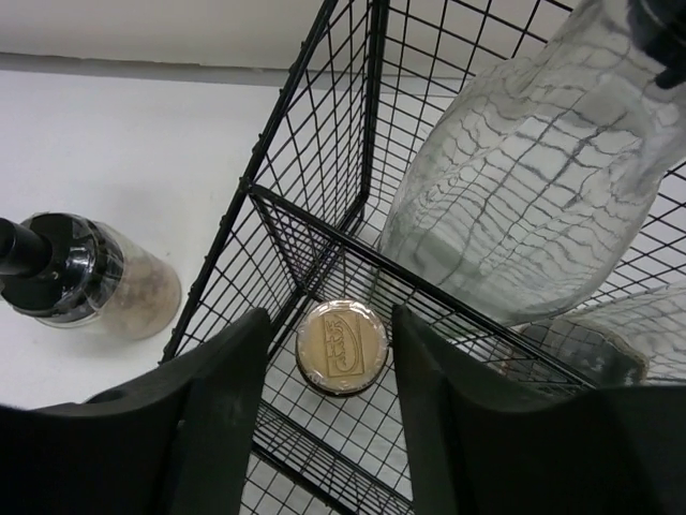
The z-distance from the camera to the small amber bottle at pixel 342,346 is 12.4cm.
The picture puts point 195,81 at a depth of 38.9cm.
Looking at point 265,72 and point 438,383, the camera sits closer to point 438,383.
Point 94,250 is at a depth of 22.1cm.
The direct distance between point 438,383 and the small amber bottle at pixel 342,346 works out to 4.7cm.
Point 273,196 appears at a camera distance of 13.5cm.
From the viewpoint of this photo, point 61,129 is 36.7cm away.
